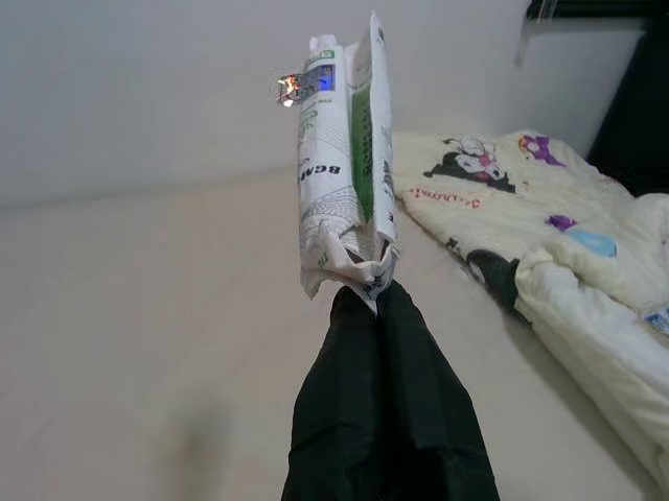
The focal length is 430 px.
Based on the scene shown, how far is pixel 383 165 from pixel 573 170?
1.10 metres

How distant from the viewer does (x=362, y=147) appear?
138mm

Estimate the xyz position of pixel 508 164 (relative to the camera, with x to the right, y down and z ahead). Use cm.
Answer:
(40.7, -20.1, 102.1)

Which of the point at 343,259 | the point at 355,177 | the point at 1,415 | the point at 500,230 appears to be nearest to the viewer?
the point at 343,259

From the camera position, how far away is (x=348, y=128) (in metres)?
0.15

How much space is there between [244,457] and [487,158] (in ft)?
2.80

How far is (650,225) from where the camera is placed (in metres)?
0.72

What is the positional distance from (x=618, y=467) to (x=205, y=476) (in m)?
0.47

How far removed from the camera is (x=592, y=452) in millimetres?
503

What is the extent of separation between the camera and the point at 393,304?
87 millimetres

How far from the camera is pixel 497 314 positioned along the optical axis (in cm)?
67.1

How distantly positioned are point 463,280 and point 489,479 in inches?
27.45

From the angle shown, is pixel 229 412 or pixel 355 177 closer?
pixel 355 177

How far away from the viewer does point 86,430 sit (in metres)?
0.46

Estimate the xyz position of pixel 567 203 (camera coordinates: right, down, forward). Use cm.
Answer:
(49.9, -9.9, 92.8)

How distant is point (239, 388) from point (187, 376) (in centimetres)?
6.8

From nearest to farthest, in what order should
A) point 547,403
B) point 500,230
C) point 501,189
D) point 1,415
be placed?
point 1,415
point 547,403
point 500,230
point 501,189

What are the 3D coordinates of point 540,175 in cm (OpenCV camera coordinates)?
(47.7, -17.1, 100.3)

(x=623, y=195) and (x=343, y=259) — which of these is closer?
(x=343, y=259)

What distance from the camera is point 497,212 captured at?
0.86m

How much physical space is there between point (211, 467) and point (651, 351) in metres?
0.54

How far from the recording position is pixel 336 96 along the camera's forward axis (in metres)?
0.15

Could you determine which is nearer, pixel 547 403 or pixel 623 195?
pixel 547 403
